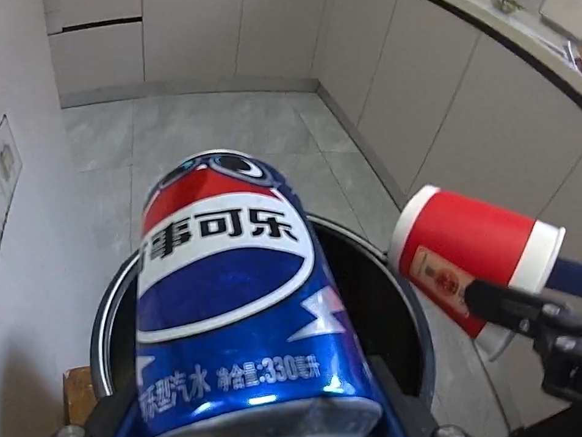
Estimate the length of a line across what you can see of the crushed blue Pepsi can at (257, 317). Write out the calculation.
Actual span ≈ 5.4 cm
Edges: (137, 327), (346, 311)
Apparent span = √((346 - 137)² + (327 - 311)²) = 210 px
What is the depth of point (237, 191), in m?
0.112
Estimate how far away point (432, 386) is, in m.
0.234
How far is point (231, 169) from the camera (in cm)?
12.1
